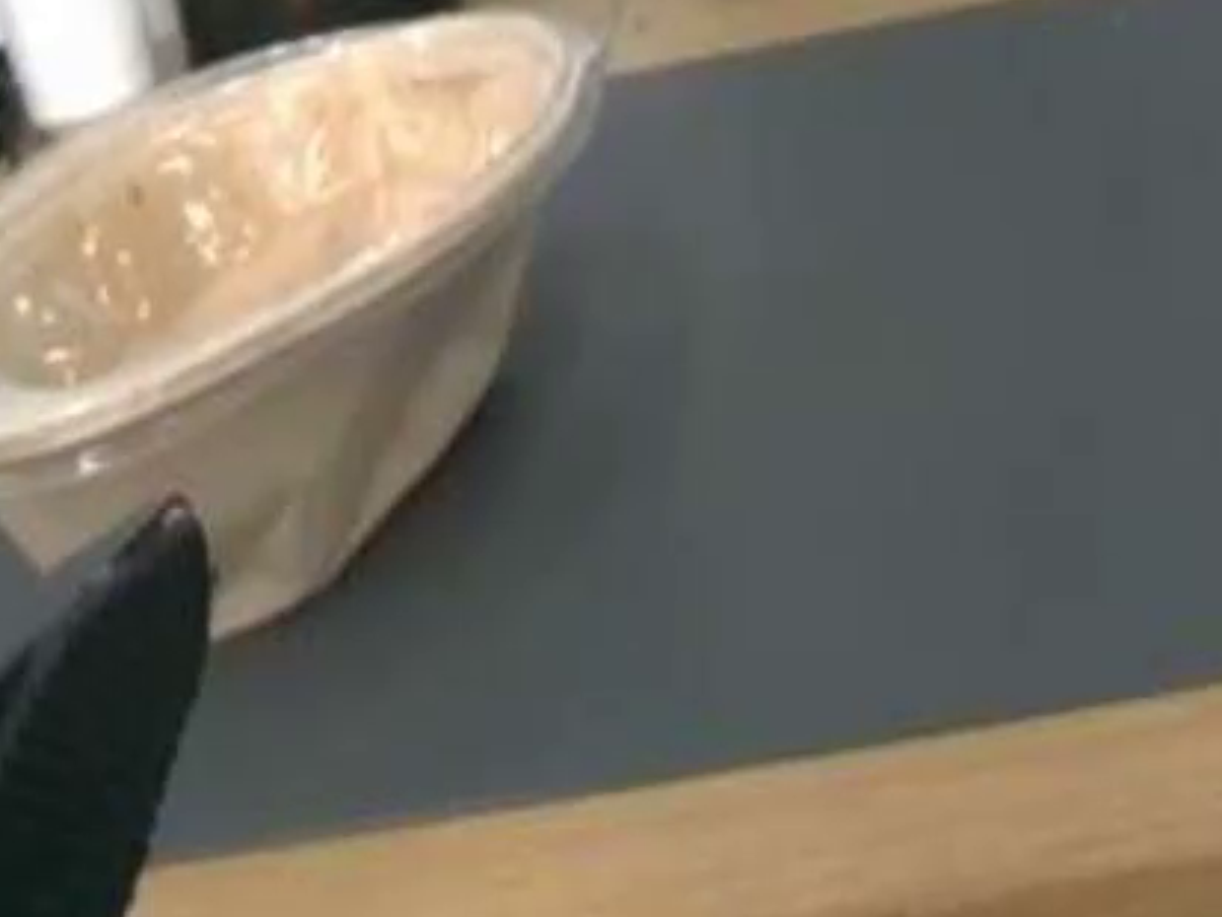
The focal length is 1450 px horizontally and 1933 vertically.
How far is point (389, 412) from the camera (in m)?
0.320
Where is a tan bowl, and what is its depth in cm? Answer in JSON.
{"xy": [365, 170], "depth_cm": 42.1}
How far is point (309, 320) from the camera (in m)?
0.272
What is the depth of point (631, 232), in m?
0.477
